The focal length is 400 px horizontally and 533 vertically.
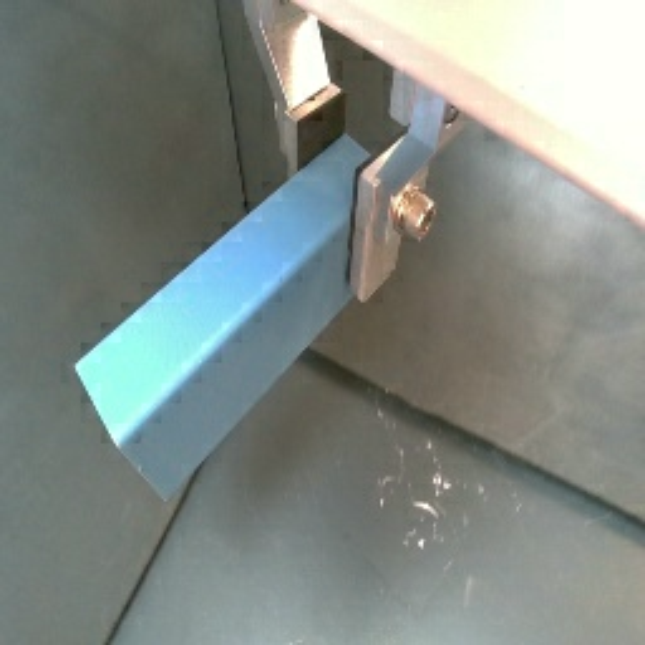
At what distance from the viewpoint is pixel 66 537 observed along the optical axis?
0.634ft

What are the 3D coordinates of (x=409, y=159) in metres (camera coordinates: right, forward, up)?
(0.028, 0.118, 0.037)

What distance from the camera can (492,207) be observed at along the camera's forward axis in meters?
0.23

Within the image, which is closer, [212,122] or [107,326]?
[107,326]

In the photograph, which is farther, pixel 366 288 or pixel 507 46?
pixel 366 288

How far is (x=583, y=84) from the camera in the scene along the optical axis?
5.8cm

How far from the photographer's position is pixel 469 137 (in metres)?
0.23

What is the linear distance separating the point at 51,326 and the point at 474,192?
0.768ft

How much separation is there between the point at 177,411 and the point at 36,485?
0.410 feet

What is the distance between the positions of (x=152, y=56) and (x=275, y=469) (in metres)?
0.21

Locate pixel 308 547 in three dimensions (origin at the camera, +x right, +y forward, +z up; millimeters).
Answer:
(-4, 223, -95)

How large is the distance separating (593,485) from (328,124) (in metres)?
0.21

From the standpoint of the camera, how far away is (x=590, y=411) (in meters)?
0.21

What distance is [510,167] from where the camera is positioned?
220mm

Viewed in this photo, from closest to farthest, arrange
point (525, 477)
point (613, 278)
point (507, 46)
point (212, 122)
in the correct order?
1. point (507, 46)
2. point (613, 278)
3. point (525, 477)
4. point (212, 122)

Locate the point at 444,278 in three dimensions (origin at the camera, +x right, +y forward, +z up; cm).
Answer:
(7.8, 23.6, 2.1)

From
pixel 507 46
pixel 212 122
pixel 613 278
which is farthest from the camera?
pixel 212 122

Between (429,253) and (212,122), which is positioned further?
(212,122)

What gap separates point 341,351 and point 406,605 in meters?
0.12

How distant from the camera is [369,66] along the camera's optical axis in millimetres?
241

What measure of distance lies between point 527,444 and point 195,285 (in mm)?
201

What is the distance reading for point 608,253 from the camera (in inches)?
8.16

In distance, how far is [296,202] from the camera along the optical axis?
0.446 feet
